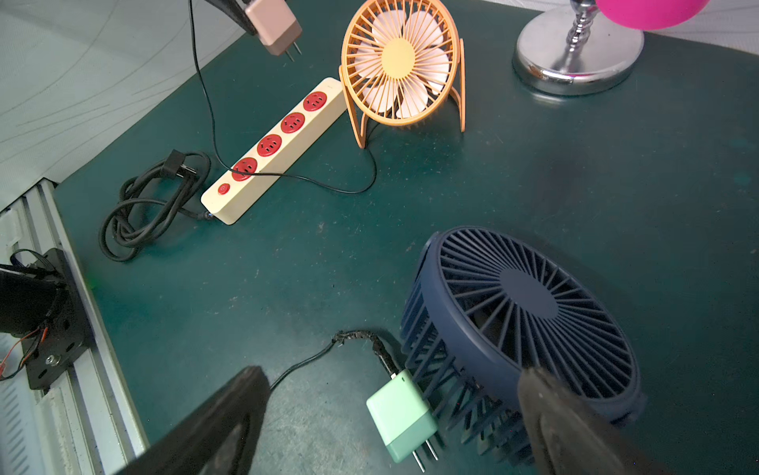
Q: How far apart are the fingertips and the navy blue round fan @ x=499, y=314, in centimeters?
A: Close to 9.7 centimeters.
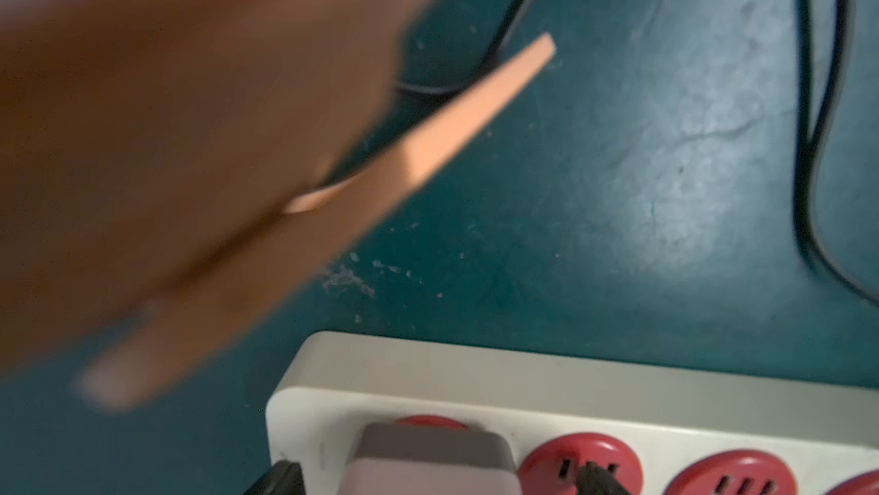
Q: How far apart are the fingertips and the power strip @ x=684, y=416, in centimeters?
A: Close to 7.1 centimeters.
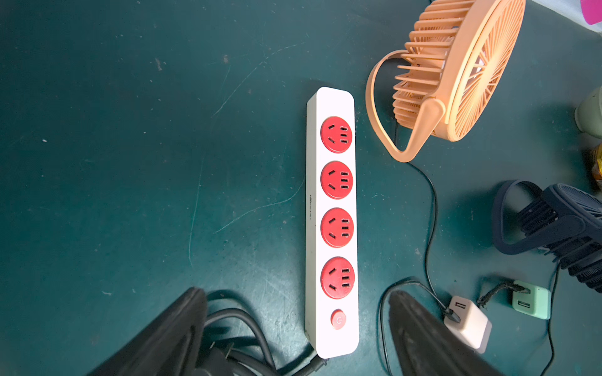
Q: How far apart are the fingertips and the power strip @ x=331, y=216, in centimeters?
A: Close to 11.4 centimeters.
